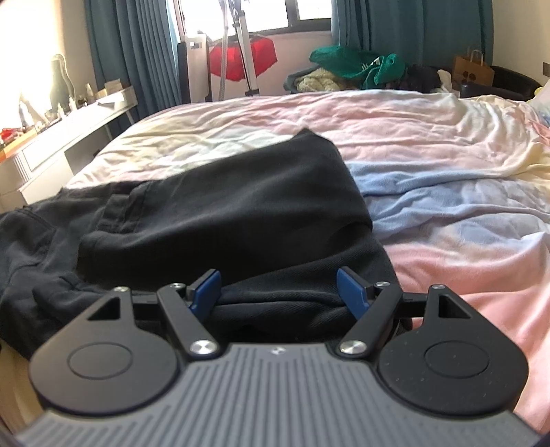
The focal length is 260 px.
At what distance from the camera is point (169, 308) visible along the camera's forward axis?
3.03 inches

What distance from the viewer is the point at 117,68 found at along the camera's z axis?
1.40 meters

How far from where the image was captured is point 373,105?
545mm

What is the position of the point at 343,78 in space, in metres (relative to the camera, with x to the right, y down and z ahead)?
(0.372, -0.800, 1.293)

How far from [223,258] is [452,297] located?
13.5 cm

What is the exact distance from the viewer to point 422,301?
0.08m

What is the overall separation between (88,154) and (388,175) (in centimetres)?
221.6

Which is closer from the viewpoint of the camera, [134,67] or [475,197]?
[475,197]

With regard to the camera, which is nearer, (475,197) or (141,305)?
(141,305)

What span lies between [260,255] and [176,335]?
10.3 centimetres

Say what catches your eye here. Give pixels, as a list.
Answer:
- pastel bedspread [447,144]

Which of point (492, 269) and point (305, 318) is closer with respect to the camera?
point (305, 318)

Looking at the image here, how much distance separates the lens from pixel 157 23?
1310mm

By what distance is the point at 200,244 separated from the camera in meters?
0.17

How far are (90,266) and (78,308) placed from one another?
5.1cm

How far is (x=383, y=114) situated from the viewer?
0.51 m

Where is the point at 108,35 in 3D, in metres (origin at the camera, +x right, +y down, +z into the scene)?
(-1.281, -1.368, 1.221)

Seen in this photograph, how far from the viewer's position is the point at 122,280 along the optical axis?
0.16 metres
